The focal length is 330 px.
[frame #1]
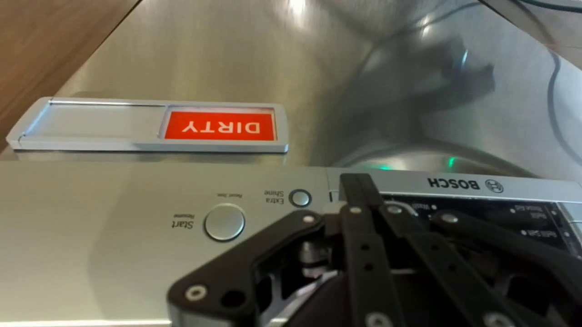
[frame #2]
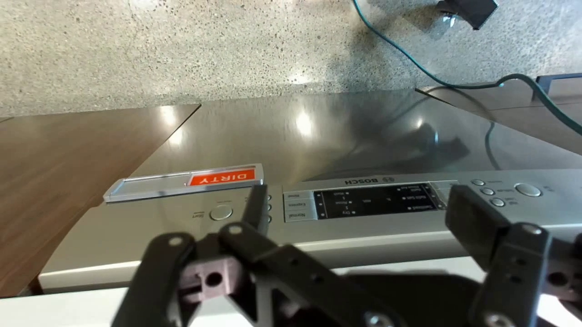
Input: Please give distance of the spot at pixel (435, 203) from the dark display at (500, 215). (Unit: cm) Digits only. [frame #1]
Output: 4.1
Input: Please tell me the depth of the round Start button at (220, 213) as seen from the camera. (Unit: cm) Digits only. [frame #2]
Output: 31.7
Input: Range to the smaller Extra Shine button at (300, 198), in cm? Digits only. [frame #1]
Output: 19.4
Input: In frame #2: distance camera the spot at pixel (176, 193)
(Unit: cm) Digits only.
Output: 37.2
